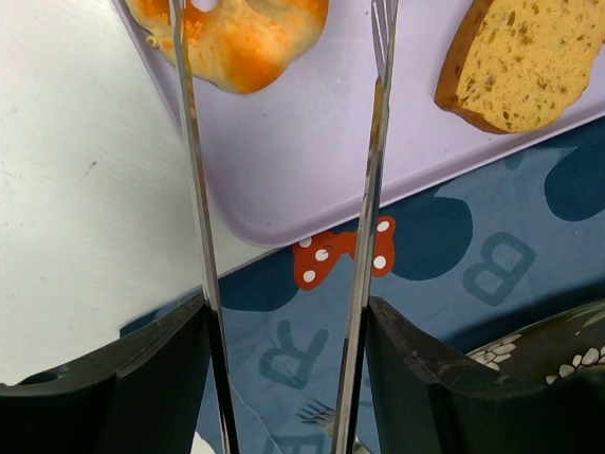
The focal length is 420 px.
Q: From the camera, how far is the purple tray at (286, 145), in cm?
A: 26.7 cm
Q: What's the horizontal offset of the purple tray at (286, 145) from the tool tip in this view, in cm?
A: Left by 0.7 cm
